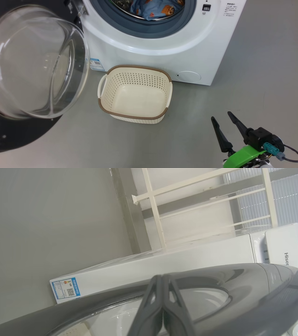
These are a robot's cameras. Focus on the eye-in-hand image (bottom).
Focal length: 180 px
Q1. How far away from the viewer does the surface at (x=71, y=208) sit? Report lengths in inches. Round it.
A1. 30 in

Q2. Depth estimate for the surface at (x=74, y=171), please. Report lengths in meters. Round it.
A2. 0.81 m

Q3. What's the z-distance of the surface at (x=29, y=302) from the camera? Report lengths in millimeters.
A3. 566 mm

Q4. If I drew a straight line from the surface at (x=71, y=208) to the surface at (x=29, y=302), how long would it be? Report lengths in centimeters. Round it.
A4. 39 cm

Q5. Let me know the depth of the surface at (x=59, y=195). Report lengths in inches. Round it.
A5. 28 in

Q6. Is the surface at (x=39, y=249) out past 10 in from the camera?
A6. yep

